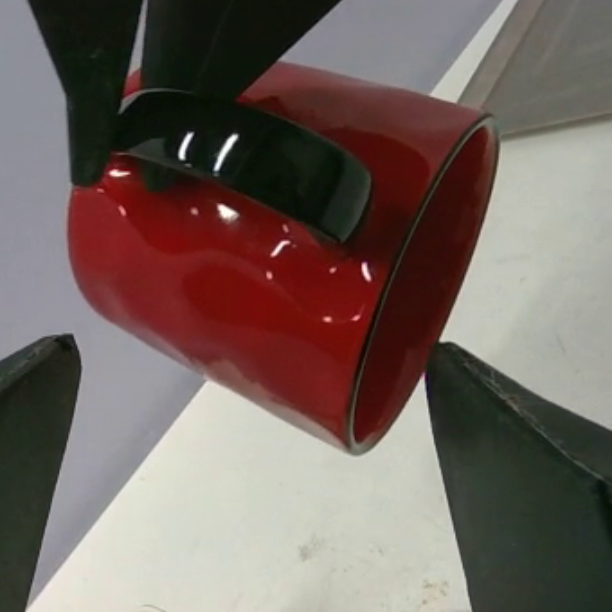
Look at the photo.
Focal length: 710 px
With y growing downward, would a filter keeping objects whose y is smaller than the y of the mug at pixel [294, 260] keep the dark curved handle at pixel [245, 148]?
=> Yes.
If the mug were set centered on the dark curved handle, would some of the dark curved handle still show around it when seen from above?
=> No.
